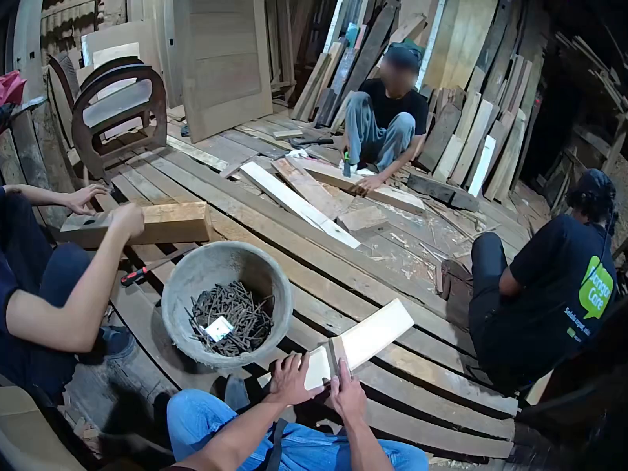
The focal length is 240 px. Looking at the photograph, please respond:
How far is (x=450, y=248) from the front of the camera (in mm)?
1111

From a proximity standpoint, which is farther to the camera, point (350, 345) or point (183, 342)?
point (350, 345)

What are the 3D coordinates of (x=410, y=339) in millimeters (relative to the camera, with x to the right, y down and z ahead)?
(305, 325, 663)

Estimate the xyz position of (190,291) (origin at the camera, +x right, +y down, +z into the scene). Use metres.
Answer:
(-0.311, 0.143, 0.545)

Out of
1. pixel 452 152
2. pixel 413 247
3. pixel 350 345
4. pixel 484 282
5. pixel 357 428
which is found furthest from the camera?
pixel 452 152

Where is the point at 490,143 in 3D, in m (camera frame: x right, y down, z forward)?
(1.308, -0.665, 1.328)

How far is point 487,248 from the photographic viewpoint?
790 mm

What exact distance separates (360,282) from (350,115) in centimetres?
85.9

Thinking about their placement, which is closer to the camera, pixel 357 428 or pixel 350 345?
pixel 357 428

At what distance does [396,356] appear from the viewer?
24.70 inches

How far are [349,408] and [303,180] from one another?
3.228 ft

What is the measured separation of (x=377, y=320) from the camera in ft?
2.263

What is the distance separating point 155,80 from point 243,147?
0.690 meters

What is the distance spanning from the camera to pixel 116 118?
2.784 feet

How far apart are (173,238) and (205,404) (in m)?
0.544

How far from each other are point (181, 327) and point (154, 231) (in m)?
0.390

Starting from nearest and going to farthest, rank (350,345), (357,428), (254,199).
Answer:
1. (357,428)
2. (350,345)
3. (254,199)

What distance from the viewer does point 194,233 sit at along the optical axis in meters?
0.722

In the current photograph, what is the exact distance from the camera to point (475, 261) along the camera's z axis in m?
0.810

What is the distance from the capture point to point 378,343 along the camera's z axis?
640 mm

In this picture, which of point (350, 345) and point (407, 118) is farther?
point (407, 118)

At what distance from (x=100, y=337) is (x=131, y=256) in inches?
14.15

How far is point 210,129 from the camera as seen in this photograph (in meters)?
1.345
